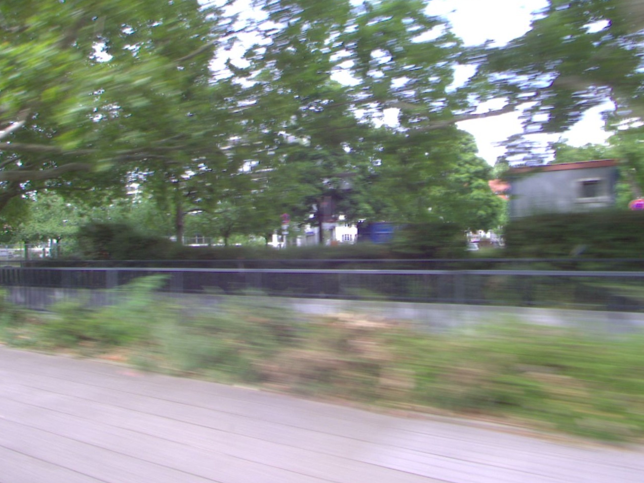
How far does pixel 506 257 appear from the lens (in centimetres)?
1133

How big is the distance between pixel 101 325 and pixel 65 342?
549 millimetres

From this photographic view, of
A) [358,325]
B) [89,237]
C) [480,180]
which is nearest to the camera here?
[358,325]

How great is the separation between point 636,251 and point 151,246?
520 inches

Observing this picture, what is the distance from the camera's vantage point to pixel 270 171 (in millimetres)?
12701

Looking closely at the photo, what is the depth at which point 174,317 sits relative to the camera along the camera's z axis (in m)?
5.79

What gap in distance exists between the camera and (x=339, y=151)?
1130 cm

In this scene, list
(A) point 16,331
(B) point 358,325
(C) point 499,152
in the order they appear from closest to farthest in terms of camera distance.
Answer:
(B) point 358,325 → (A) point 16,331 → (C) point 499,152

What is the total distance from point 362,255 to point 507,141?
4.21 meters

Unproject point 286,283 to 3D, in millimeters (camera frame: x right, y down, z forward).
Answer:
(-928, 1034, 12811)

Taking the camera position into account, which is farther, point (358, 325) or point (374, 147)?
point (374, 147)

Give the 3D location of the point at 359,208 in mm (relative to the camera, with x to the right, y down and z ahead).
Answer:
(2120, -1773, 28186)

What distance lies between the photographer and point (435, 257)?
11.9 meters

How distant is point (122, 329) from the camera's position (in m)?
6.09

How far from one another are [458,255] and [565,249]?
236cm

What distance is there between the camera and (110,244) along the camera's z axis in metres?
17.2

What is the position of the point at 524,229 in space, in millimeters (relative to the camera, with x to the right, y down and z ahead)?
(4292, -246, 10702)

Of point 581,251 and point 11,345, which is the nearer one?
point 11,345

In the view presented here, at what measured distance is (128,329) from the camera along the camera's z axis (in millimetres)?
5862

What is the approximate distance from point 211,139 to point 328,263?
4.51 metres

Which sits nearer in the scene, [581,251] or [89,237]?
[581,251]

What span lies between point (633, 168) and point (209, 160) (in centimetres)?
1930

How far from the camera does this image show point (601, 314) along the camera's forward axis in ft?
28.6
